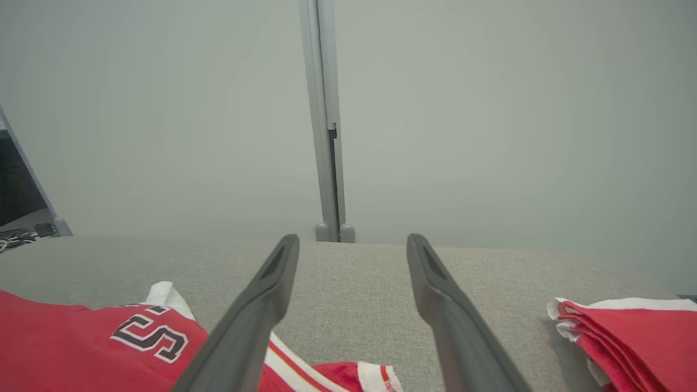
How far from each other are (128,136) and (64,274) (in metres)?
0.53

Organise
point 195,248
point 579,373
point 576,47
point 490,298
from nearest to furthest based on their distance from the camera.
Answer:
point 579,373 → point 490,298 → point 195,248 → point 576,47

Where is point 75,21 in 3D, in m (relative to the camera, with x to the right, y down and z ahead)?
(-0.669, -0.484, 0.613)

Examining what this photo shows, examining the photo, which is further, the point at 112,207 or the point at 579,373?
the point at 112,207

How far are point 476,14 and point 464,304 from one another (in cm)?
61.6

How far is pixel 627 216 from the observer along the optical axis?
23.38 inches

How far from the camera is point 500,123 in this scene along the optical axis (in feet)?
1.85

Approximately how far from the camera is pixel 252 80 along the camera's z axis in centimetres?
61.9

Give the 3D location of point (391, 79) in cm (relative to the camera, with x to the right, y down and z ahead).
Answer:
(9.4, -29.3, 56.6)

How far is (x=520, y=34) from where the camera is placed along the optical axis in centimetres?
48.8

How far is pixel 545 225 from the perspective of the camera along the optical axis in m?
0.64

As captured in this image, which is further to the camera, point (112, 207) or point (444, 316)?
point (112, 207)

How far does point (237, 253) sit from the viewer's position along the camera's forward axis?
39.9cm

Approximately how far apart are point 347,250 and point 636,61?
646 millimetres

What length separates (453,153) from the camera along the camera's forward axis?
1.997 ft

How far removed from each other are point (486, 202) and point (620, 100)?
1.033 feet

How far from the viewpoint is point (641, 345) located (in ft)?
0.55

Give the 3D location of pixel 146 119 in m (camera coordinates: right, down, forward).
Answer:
(-0.537, -0.263, 0.704)

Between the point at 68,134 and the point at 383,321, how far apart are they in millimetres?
1056

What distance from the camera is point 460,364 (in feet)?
0.20

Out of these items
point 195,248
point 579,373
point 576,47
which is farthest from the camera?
point 576,47

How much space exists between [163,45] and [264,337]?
31.82 inches

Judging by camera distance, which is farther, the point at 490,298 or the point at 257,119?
the point at 257,119
